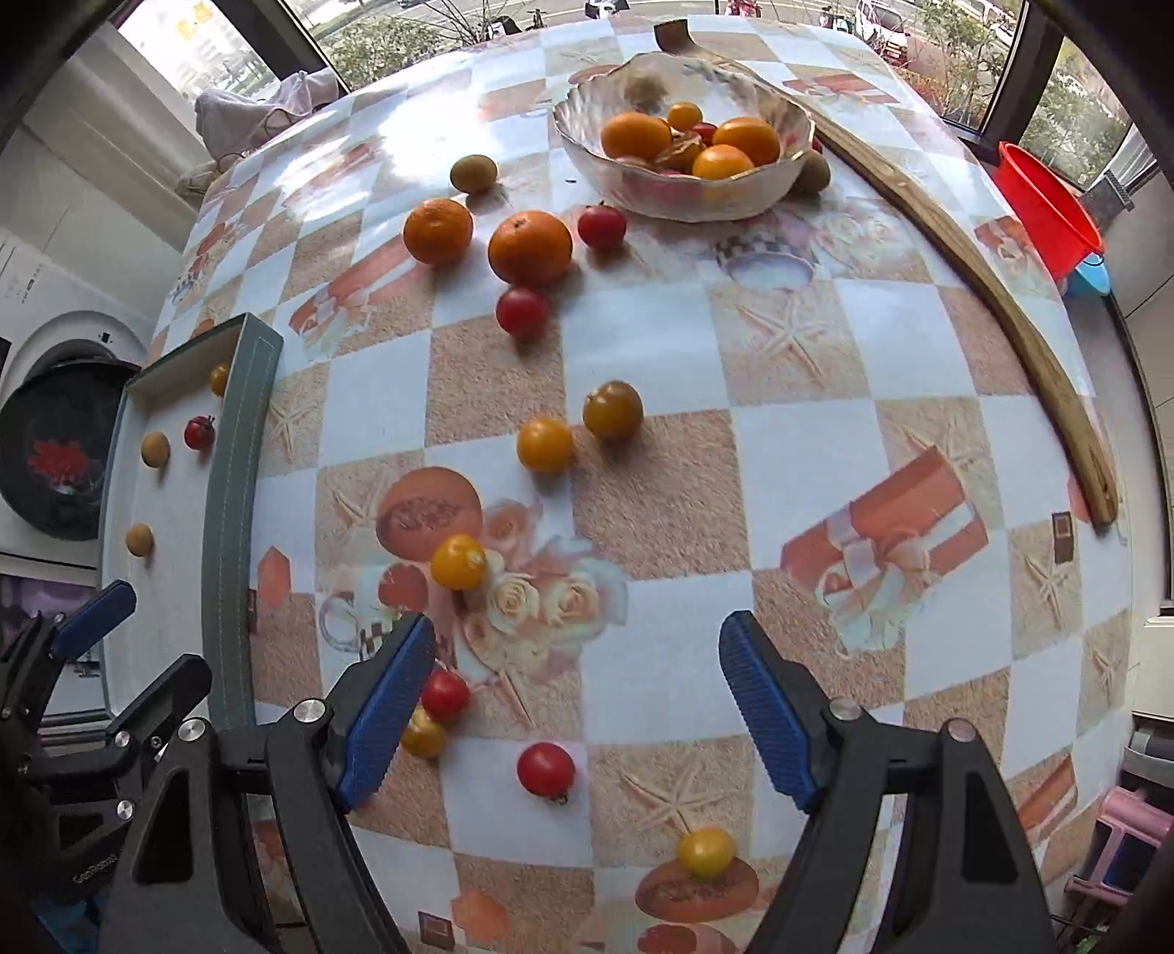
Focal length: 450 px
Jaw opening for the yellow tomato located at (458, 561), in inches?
0.8

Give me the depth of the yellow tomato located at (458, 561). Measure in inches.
6.4

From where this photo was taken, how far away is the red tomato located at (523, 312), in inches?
7.0

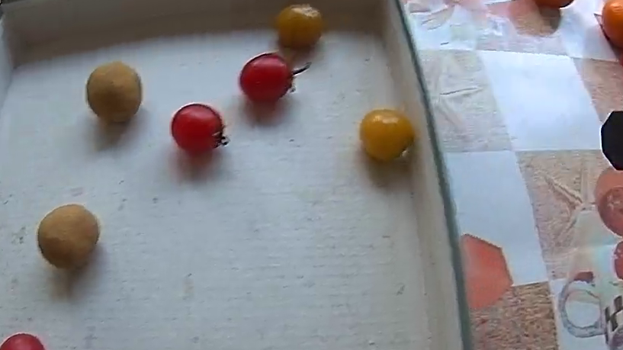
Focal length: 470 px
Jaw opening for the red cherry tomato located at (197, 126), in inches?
0.8

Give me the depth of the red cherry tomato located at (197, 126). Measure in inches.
7.2

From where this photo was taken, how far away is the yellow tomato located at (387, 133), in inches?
7.3

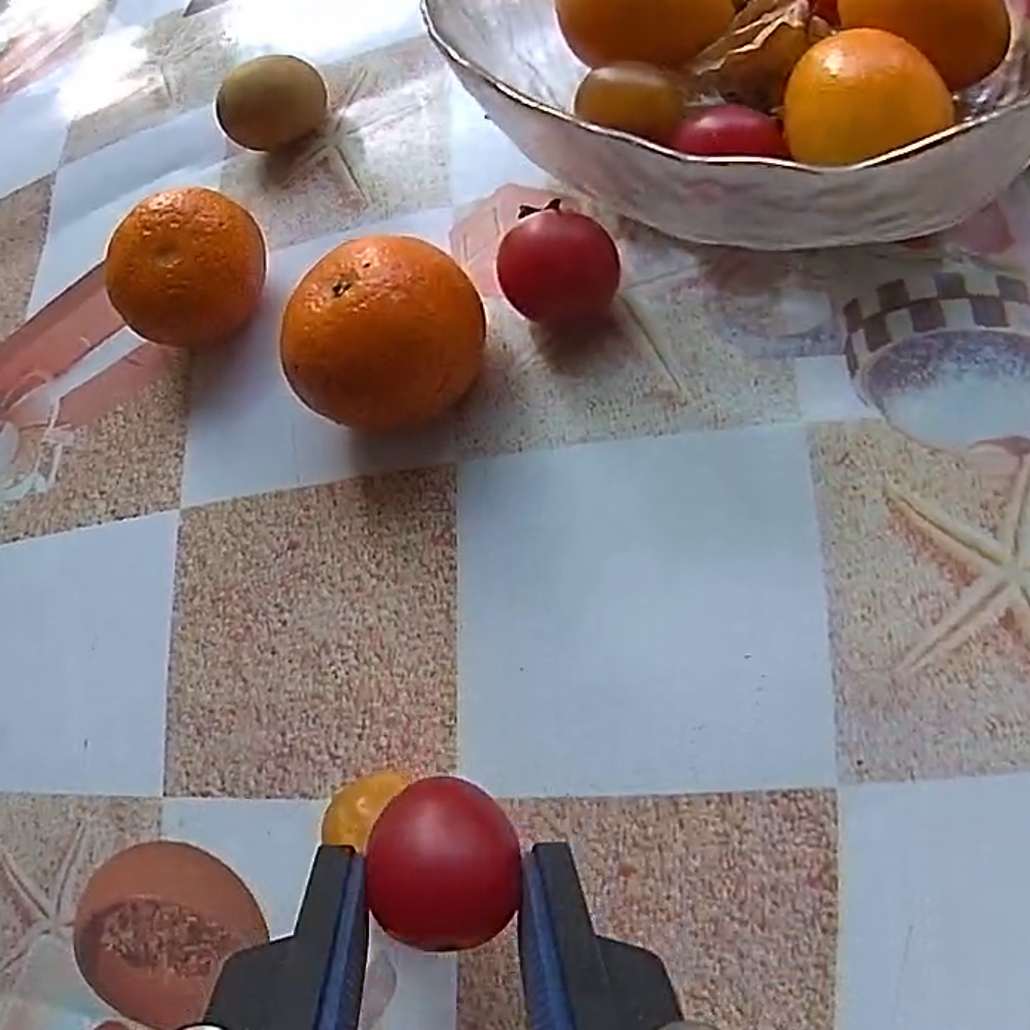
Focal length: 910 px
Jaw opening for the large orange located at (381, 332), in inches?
1.5

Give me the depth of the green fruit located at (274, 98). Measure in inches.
7.5

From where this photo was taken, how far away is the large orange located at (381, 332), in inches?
5.9

